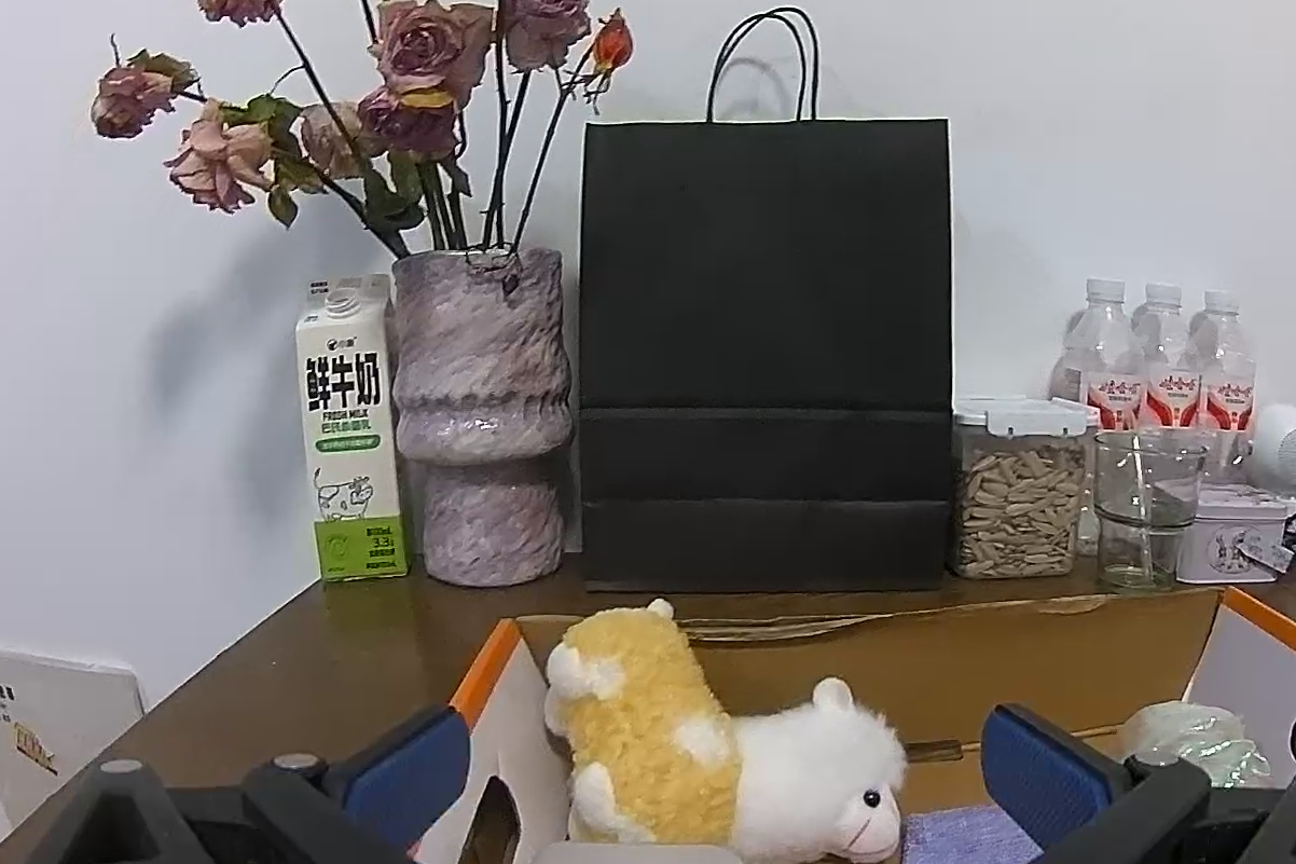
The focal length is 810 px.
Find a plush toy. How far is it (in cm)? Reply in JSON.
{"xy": [796, 786], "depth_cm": 25.6}
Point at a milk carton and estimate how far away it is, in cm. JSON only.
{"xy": [341, 333], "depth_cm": 54.1}
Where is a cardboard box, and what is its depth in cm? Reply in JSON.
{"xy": [1095, 659], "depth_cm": 33.5}
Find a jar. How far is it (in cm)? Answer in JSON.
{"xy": [1017, 450], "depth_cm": 54.4}
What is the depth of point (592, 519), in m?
0.55
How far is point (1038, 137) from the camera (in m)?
0.59
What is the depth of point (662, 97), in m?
0.59
